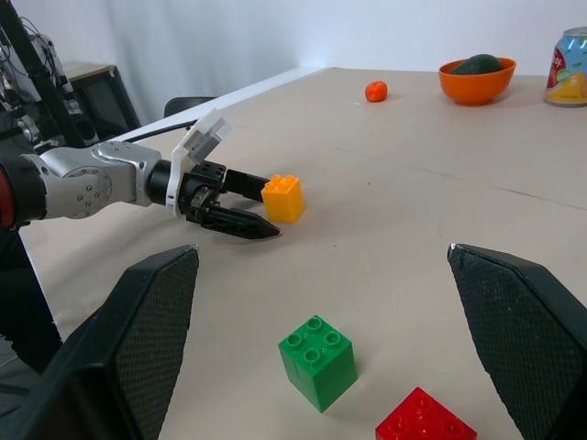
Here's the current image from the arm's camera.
From this vantage point, how far off is the red cube at (x=424, y=420)?
1: 15.6 centimetres
2: 22.0 centimetres
=> 1: 15.6 centimetres
Find the depth of the green cube at (x=317, y=359).
1: 33.7 centimetres
2: 18.8 centimetres
3: 60.6 centimetres
=> 2: 18.8 centimetres
Seen from the camera, which is farther off, the surface at (x=282, y=255) or the surface at (x=531, y=283)?
1: the surface at (x=282, y=255)
2: the surface at (x=531, y=283)
=> 1: the surface at (x=282, y=255)
Checking: how far is the yellow cube at (x=283, y=198) from my camera right now?
1: 74.5 centimetres
2: 157.1 centimetres
3: 35.3 centimetres
=> 3: 35.3 centimetres
